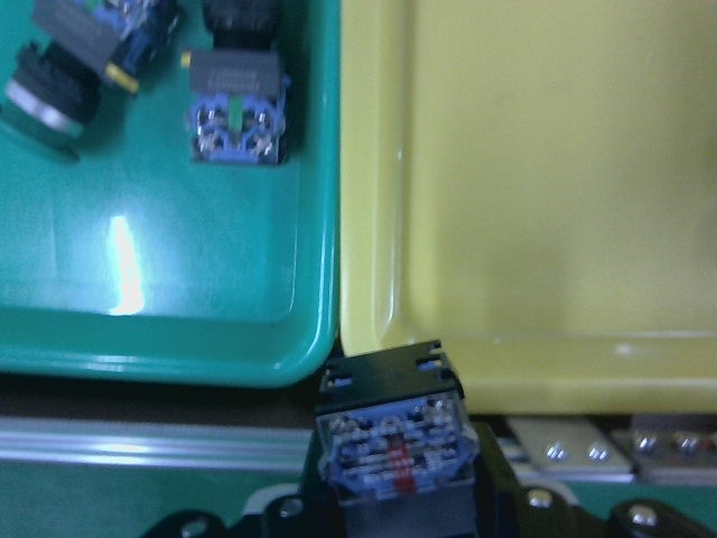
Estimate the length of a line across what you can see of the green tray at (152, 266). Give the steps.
Actual size ≈ 13.7 cm
Opposite edges: (167, 382), (170, 50)
Apparent size = sqrt((170 - 167)^2 + (382 - 50)^2) = 332 px
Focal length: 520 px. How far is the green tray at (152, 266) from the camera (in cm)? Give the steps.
Depth = focal length * actual size / apparent size = 520 * 13.7 / 332 = 21.5 cm
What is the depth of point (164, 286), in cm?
23.0
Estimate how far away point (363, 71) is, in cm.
19.3
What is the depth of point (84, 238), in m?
0.23
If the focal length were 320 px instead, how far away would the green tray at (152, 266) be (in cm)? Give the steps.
Depth = focal length * actual size / apparent size = 320 * 13.7 / 332 = 13.2 cm
